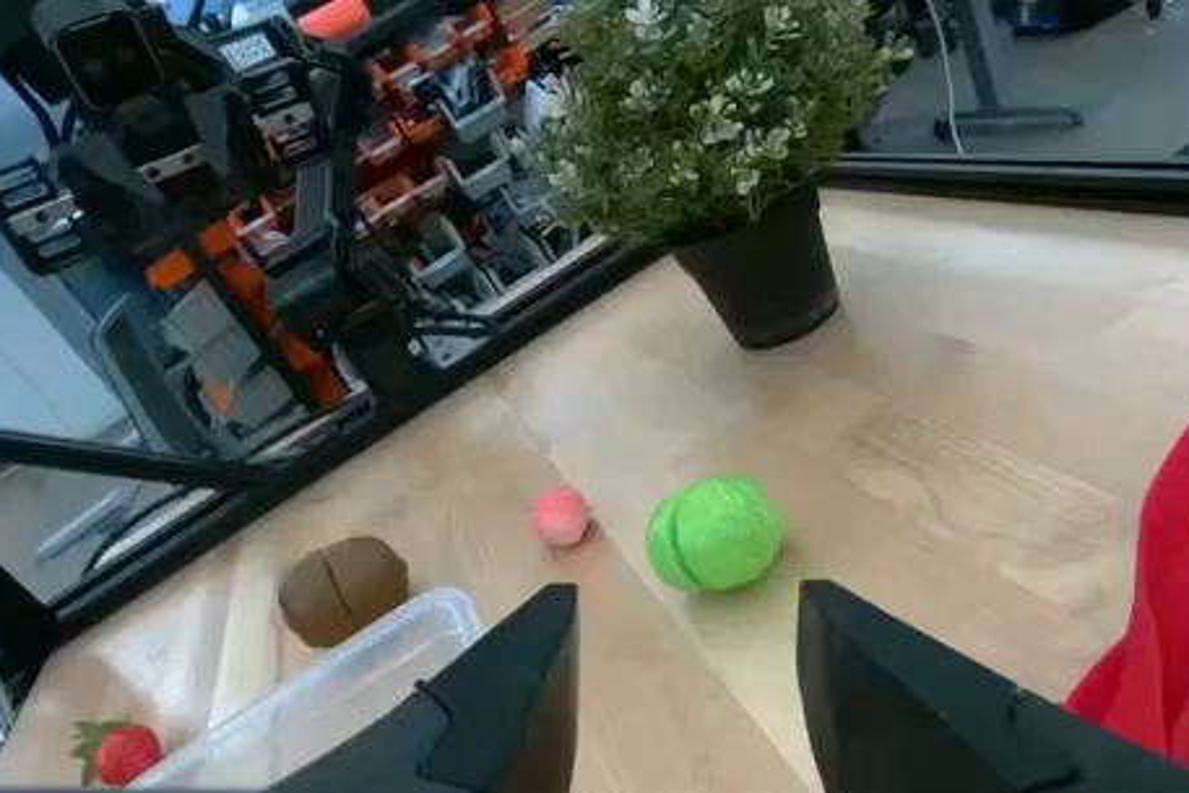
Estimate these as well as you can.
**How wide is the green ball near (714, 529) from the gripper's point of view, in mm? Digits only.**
51

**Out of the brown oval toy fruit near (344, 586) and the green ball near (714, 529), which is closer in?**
green ball

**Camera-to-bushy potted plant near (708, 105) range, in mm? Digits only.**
375

